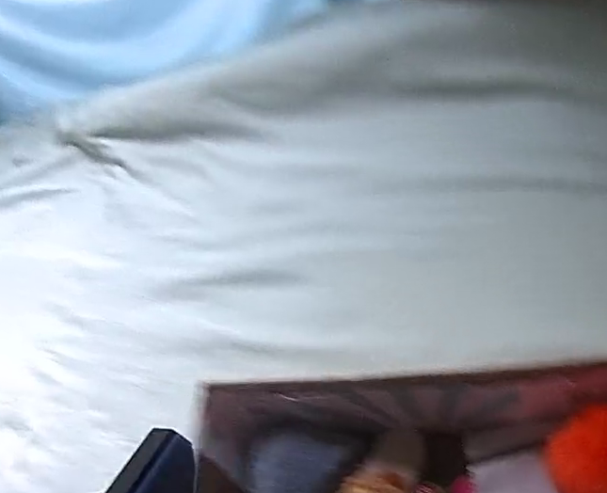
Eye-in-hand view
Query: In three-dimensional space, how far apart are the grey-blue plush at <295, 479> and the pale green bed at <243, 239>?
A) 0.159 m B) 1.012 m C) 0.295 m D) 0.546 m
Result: C
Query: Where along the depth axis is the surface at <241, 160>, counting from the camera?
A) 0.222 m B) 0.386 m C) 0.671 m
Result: C
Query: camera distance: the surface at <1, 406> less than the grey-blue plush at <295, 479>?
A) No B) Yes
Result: A
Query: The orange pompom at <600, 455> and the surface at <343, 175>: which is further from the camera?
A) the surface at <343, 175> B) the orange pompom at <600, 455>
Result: A
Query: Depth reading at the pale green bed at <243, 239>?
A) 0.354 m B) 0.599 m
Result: B
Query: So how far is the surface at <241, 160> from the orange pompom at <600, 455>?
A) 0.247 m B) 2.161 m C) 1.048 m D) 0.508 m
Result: D
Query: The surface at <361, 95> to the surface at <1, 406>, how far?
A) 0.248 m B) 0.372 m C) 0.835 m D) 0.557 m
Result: D
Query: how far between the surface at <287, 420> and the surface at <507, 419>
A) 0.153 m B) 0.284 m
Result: A
